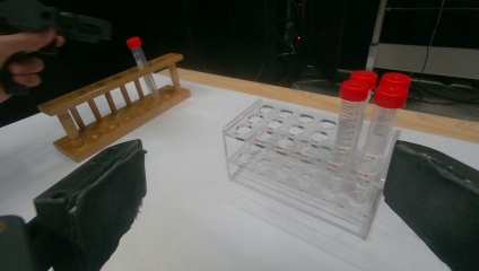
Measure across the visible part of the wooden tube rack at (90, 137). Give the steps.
Physical size ≈ 21.7 cm
Opposite edges: (65, 130), (180, 84)
Size in pixels = sqrt((180 - 65)^2 + (130 - 84)^2) = 124 px
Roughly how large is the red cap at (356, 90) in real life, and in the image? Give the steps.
Physical size ≈ 2.1 cm
Opposite edges: (341, 89), (369, 92)
Size in pixels = sqrt((369 - 341)^2 + (92 - 89)^2) = 28 px
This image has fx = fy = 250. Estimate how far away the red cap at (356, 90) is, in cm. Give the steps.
Distance from the camera = focal length * physical size / size in pixels = 250 * 2.1 / 28 = 18.8 cm
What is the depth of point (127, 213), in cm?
7.6
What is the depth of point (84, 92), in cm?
34.6
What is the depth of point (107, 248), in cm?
6.8
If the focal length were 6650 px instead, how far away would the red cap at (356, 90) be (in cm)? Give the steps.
Distance from the camera = focal length * physical size / size in pixels = 6650 * 2.1 / 28 = 498.8 cm
